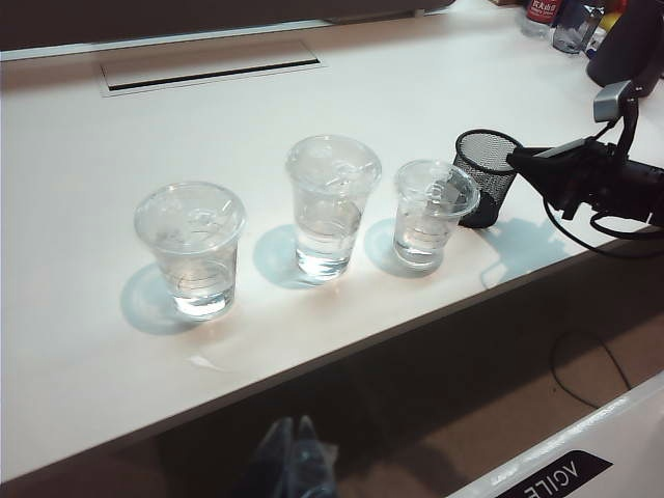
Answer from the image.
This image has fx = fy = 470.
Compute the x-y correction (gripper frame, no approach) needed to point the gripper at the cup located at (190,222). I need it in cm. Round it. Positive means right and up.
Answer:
[-13, -11]
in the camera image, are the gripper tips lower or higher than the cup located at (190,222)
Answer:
lower
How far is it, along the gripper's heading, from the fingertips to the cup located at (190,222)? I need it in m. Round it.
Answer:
0.32
